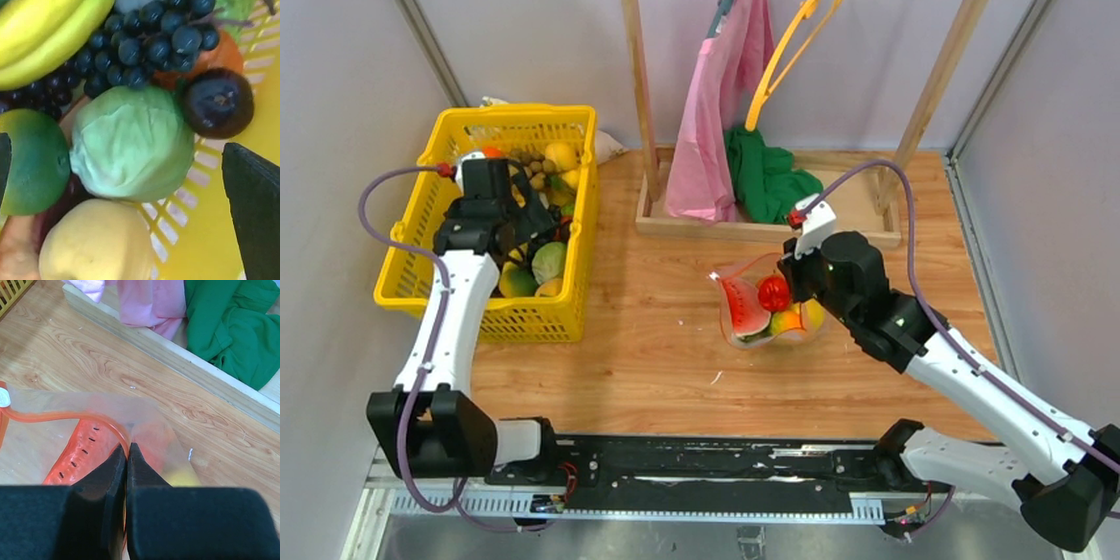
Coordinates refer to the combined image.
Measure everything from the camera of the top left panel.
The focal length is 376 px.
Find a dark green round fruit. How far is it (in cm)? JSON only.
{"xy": [32, 159], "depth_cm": 25.0}
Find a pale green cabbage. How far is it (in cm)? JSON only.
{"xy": [131, 143], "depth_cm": 25.1}
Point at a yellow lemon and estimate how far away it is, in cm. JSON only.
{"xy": [96, 255], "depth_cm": 24.1}
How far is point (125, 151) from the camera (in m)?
0.252
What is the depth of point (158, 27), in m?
0.260
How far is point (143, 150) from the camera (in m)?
0.251
